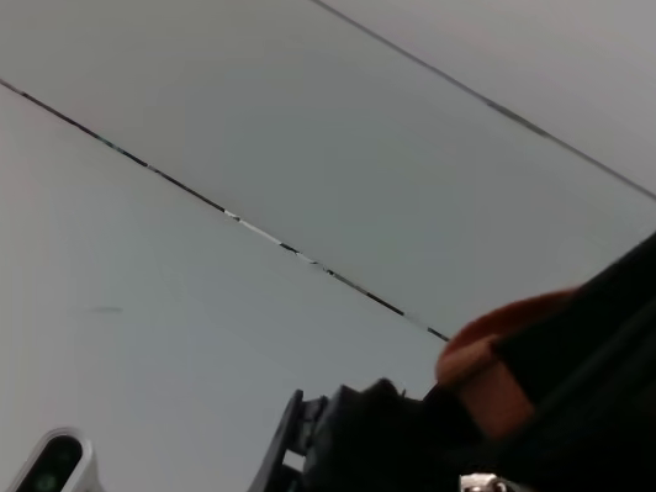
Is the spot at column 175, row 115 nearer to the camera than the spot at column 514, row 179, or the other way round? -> spot at column 514, row 179
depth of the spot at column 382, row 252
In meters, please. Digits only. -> 0.798
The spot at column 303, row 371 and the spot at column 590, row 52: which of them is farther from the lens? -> spot at column 303, row 371
